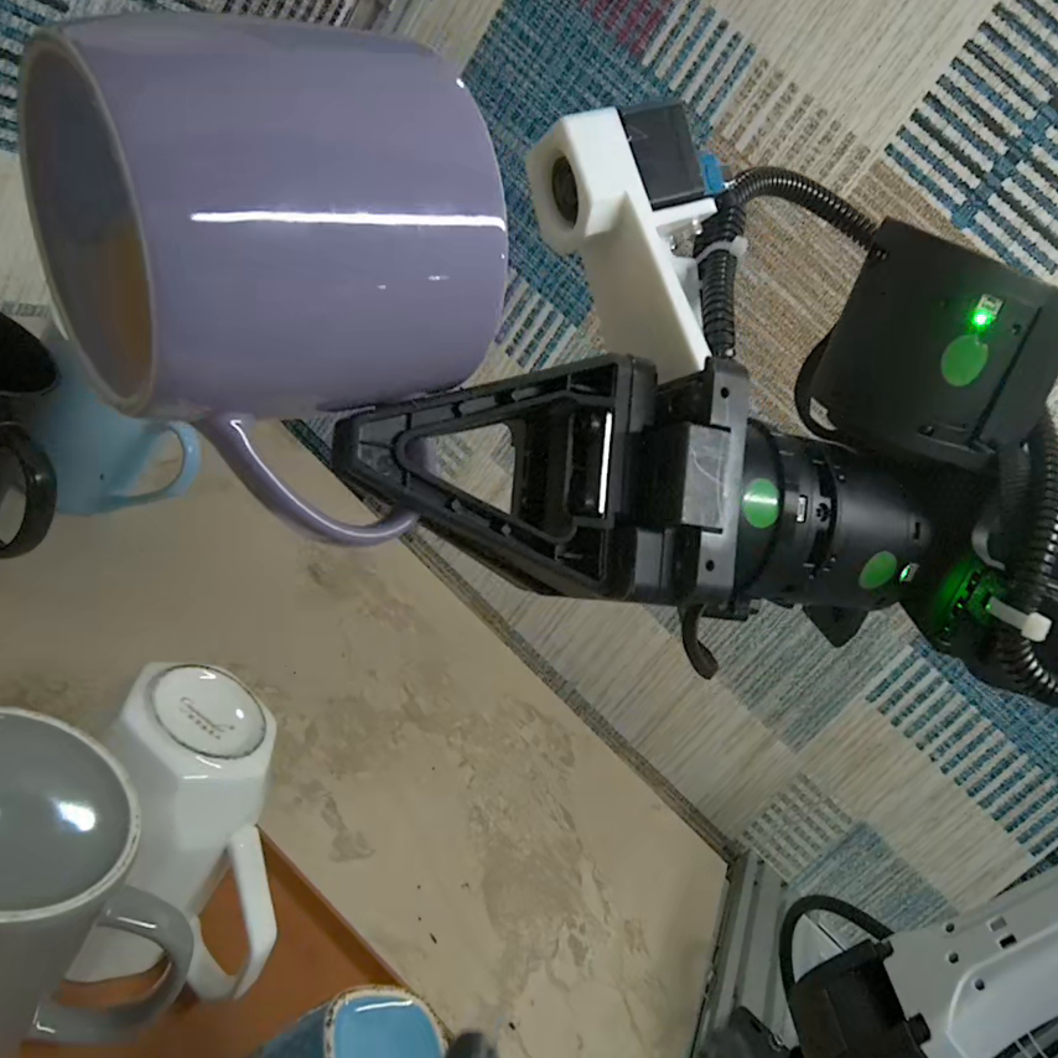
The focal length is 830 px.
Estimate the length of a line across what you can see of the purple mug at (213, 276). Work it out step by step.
True span ≈ 10.6 cm
Edges: (45, 270), (503, 287)
Span in pixels = sqrt((503 - 45)^2 + (287 - 270)^2) = 458 px
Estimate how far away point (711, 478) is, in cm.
23.4
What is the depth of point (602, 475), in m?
0.242
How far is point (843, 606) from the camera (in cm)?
30.9
